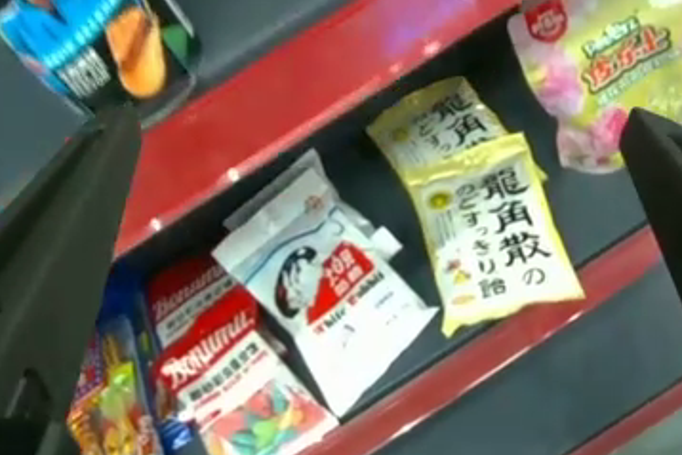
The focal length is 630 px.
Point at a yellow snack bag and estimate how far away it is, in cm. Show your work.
Position in the image: (501, 267)
Endpoints: (429, 249), (550, 215)
Size in pixels = √((550 − 429)² + (249 − 215)²) = 126 px
True size ≈ 12.2 cm
Distance from the camera = focal length × true size ÷ size in pixels = 630 × 12.2 ÷ 126 = 61.0 cm
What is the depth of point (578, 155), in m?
0.633
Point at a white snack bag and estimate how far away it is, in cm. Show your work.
Position in the image: (349, 313)
Endpoints: (257, 211), (388, 365)
Size in pixels = √((388 − 257)² + (365 − 211)²) = 202 px
True size ≈ 20.7 cm
Distance from the camera = focal length × true size ÷ size in pixels = 630 × 20.7 ÷ 202 = 64.6 cm
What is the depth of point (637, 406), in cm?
86.1
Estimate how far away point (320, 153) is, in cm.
76.7
